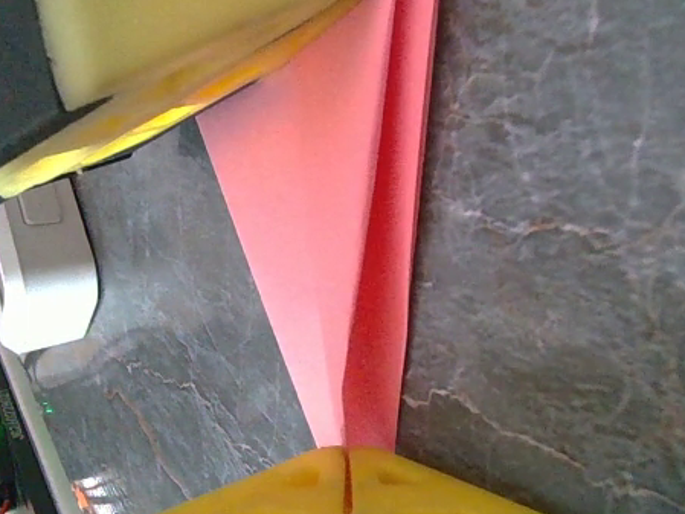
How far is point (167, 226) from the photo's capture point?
0.499 ft

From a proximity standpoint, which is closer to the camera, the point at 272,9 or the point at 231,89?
the point at 272,9

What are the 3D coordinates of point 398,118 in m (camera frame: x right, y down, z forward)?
(0.007, -0.018, 0.078)

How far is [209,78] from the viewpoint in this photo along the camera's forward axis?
76 millimetres

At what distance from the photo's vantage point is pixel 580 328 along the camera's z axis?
6.5 cm

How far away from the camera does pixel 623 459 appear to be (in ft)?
0.208

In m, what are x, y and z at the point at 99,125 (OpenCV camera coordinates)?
(-0.030, -0.016, 0.073)

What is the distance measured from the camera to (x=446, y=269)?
8.0 centimetres

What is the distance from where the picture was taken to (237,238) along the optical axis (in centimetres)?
12.4

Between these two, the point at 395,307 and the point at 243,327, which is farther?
the point at 243,327

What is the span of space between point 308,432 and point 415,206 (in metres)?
0.054

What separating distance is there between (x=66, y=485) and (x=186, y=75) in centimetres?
29.5

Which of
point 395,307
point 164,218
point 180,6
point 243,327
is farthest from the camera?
point 164,218

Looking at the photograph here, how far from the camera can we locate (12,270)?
0.622ft

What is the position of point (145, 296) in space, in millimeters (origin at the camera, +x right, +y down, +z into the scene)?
(-56, 11, 171)

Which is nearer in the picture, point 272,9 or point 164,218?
point 272,9

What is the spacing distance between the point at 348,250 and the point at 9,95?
0.158ft

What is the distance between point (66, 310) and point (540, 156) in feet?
0.597

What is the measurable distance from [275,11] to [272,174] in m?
0.041

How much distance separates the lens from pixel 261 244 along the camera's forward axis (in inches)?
4.39

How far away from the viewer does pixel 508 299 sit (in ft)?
0.238

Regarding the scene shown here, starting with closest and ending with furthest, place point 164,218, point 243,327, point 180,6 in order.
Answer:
point 180,6
point 243,327
point 164,218

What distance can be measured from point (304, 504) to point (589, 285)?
0.042m
